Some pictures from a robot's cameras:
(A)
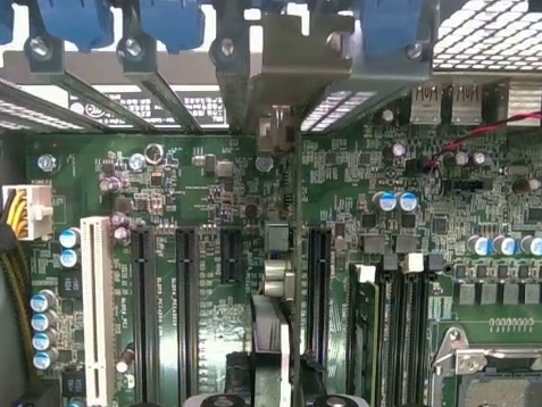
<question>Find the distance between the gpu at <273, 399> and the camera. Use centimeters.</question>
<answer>13.1 centimeters</answer>
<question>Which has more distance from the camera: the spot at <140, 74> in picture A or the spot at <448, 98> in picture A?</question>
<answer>the spot at <448, 98> in picture A</answer>
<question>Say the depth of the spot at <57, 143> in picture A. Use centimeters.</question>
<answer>20.2 centimeters</answer>
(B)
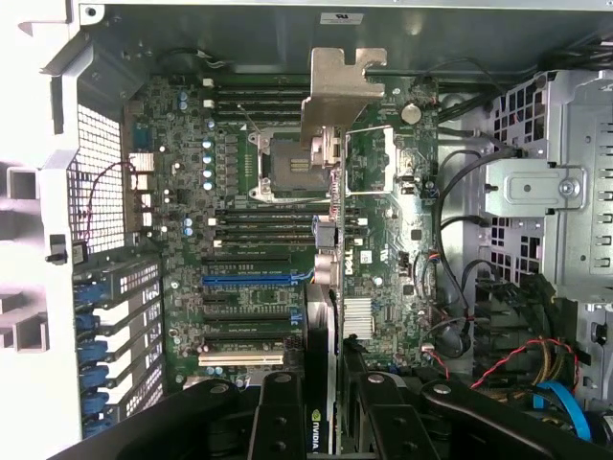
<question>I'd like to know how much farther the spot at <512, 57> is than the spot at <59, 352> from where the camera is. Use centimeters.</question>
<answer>9.6 centimeters</answer>
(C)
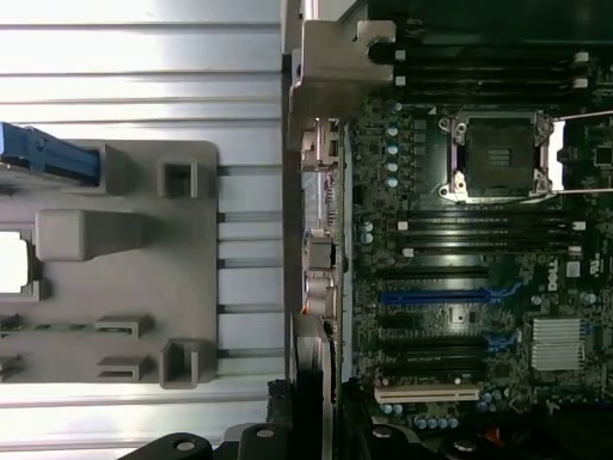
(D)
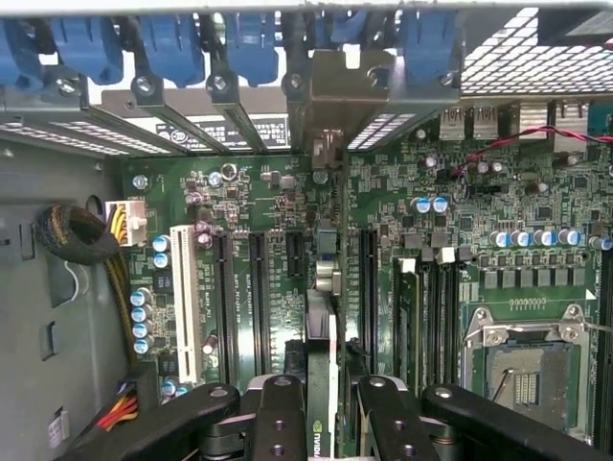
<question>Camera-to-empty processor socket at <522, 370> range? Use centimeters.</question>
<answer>22.2 centimeters</answer>
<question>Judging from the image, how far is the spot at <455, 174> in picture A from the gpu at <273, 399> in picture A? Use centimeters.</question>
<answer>13.7 centimeters</answer>
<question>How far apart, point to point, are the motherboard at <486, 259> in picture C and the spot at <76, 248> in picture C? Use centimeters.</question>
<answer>31.3 centimeters</answer>
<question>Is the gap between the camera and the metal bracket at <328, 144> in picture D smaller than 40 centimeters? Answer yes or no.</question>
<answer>yes</answer>
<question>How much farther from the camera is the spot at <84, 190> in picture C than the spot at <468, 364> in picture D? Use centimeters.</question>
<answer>13.6 centimeters</answer>
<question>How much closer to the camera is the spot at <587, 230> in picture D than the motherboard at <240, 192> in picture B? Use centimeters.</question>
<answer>16.5 centimeters</answer>
